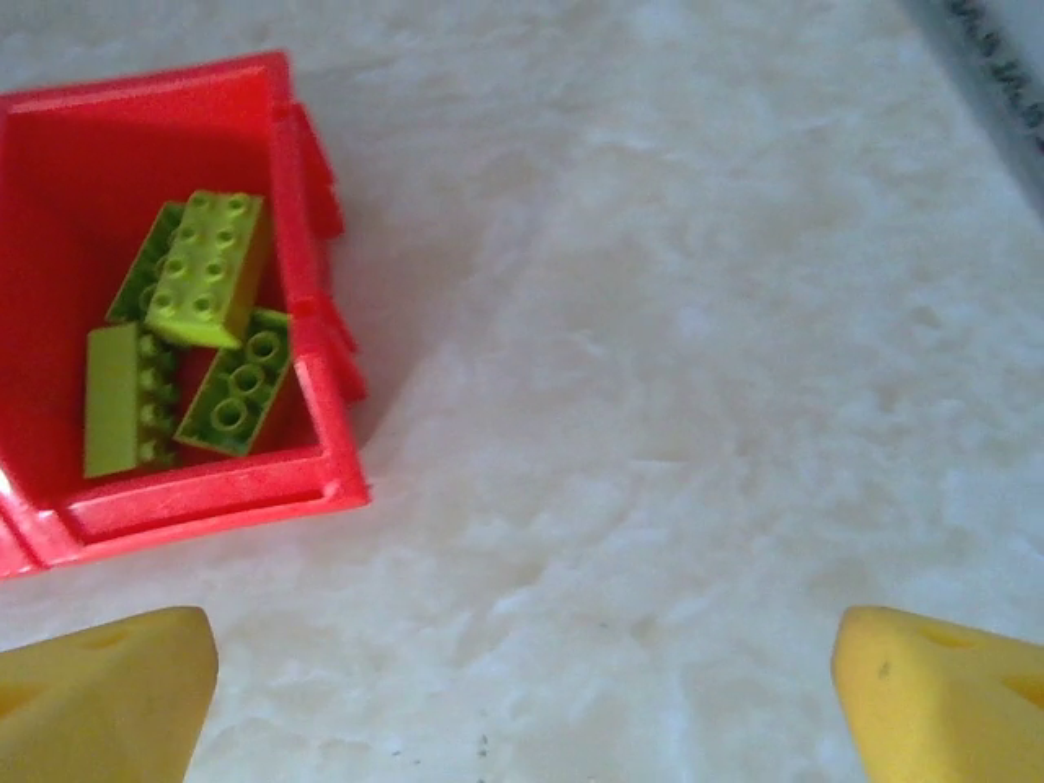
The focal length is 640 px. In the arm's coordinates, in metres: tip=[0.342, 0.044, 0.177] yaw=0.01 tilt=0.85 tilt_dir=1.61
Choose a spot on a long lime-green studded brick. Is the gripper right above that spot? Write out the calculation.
Long lime-green studded brick: at (128, 424)
Where the gripper would land: (539, 658)
Offset right in the picture ~ -0.157 m
Offset up in the picture ~ 0.084 m
Picture right, in the arm's axes = (cos(yaw), sin(yaw)) = (cos(0.01), sin(0.01)) = (1.000, 0.010)
Picture up, in the arm's axes = (-sin(yaw), cos(yaw)) = (-0.010, 1.000)
Move = offset right * picture right + offset up * picture up = -0.157 * (1.000, 0.010) + 0.084 * (-0.010, 1.000) = (-0.158, 0.082) m
Goal = tip + move = (0.342, 0.044) + (-0.158, 0.082) = (0.184, 0.126) m
Length of the move = sqrt((-0.158)**2 + 0.082**2) = 0.178 m
Lined up (within 0.02 m)? 0.178 >= 0.02, so no
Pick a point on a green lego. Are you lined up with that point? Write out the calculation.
Green lego: at (219, 252)
Where the gripper would land: (539, 658)
Offset right in the picture ~ -0.127 m
Offset up in the picture ~ 0.153 m
Picture right, in the arm's axes = (cos(yaw), sin(yaw)) = (cos(0.01), sin(0.01)) = (1.000, 0.010)
Picture up, in the arm's axes = (-sin(yaw), cos(yaw)) = (-0.010, 1.000)
Move = offset right * picture right + offset up * picture up = -0.127 * (1.000, 0.010) + 0.153 * (-0.010, 1.000) = (-0.129, 0.152) m
Goal = tip + move = (0.342, 0.044) + (-0.129, 0.152) = (0.213, 0.196) m
Length of the move = sqrt((-0.129)**2 + 0.152**2) = 0.199 m
Lined up (within 0.02 m)? 0.199 >= 0.02, so no
